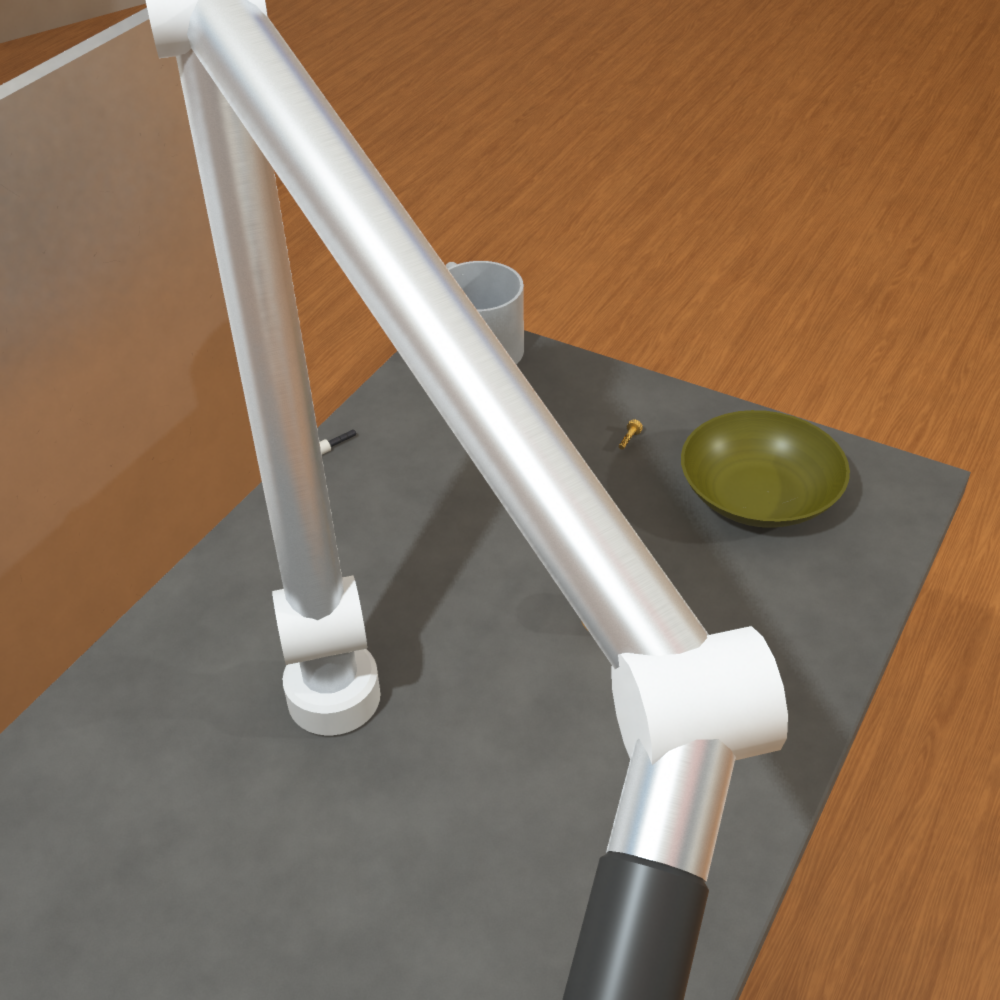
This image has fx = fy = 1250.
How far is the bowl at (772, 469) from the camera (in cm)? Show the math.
True size: about 14.4 cm
Opposite edges: (681, 461), (848, 476)
Size in pixels = sqrt((848 - 681)^2 + (476 - 461)^2) = 168 px
Distance = focal length * true size / size in pixels = 1250 * 14.4 / 168 = 107.1 cm
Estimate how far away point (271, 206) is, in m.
0.71
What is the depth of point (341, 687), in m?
0.92
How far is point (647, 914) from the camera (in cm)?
47.9
